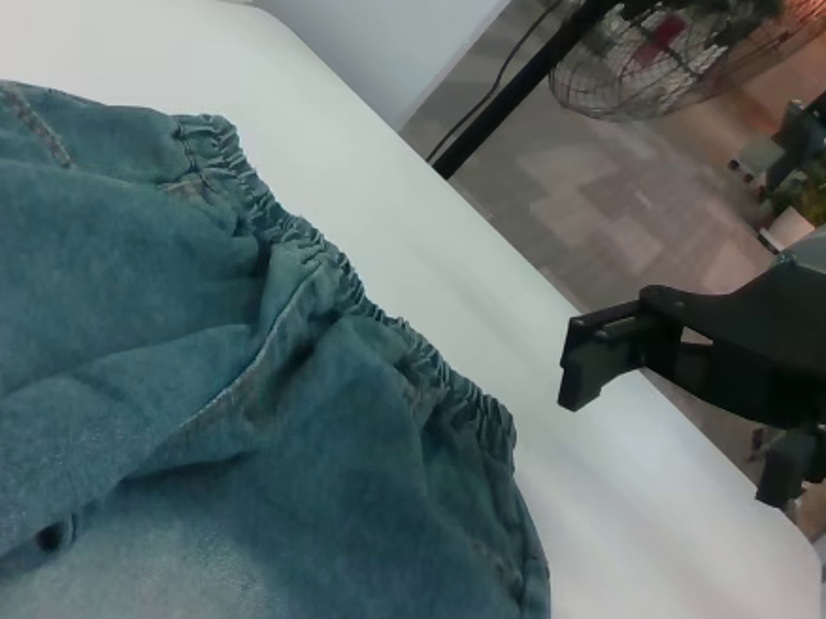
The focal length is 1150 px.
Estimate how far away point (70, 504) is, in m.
0.293
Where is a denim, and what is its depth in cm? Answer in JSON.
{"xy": [95, 442], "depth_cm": 30.9}
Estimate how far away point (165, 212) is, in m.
0.470
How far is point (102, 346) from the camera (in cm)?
39.8
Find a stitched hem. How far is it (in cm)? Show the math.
Pixel: (208, 140)
Endpoints: (182, 117), (512, 459)
Span in pixels = sqrt((512 - 182)**2 + (459 - 117)**2) = 475 px
True span ~ 21.7 cm
Depth = focal length * true span / span in pixels = 1150 * 21.7 / 475 = 52.5 cm
